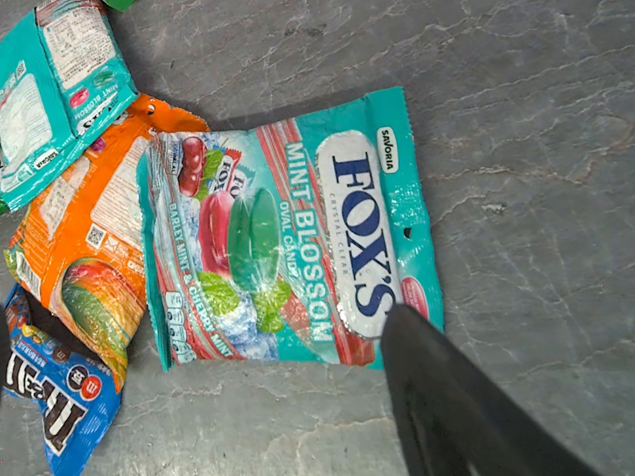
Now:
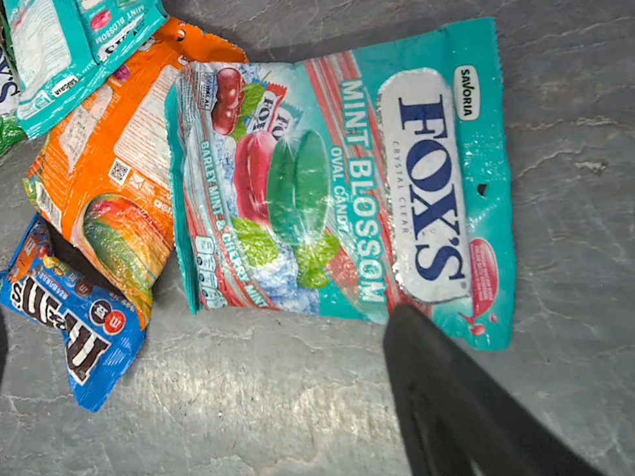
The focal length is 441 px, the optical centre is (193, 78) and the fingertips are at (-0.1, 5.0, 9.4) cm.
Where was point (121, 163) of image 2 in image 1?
[97, 227]
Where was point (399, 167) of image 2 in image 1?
[336, 216]
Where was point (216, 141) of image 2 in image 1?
[182, 203]
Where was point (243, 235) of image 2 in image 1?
[207, 287]
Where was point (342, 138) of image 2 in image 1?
[288, 193]
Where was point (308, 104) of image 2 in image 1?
[260, 166]
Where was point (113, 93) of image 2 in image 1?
[90, 163]
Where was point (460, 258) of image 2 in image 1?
[393, 294]
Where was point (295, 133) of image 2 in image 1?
[250, 191]
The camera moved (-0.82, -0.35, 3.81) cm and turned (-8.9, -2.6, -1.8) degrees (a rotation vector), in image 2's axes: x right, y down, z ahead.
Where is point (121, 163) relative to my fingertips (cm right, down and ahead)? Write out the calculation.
Same point in image 1: (97, 227)
Lens distortion: small, but non-square pixels can throw off triangulation
Estimated depth: about 26.8 cm
Right of the camera: about -4.4 cm
Down from the camera: about 4.8 cm
Offset = (right, down, depth) - fingertips = (-4.4, 4.8, 26.8) - (-0.1, 5.0, 9.4) = (-4.3, -0.2, 17.4) cm
If I closed now, would that point be between the fingertips? no
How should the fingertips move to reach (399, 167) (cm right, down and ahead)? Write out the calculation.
Same point in image 1: (336, 216)
Lens distortion: small
With the camera's turn undone = (336, 216) rotated by (8.9, 2.6, 1.8) degrees = (350, 150)
Disparity in x = 350 - 399 = -49 px
Pixels from centre = 350 - 193 = 157 px
Depth = (focal length * move right - pixels from centre * move ahead) / disparity = (441 * (-0.82) - 157 * 3.81) / (-49) = (-361.62 - 598.17) / (-49) = -959.79 / (-49) = 19.6 cm
Right of the camera: about 9.1 cm
Down from the camera: about 3.7 cm
Offset = (right, down, depth) - fingertips = (9.1, 3.7, 19.6) - (-0.1, 5.0, 9.4) = (9.2, -1.3, 10.2) cm
If I closed now, would that point be between the fingertips? no
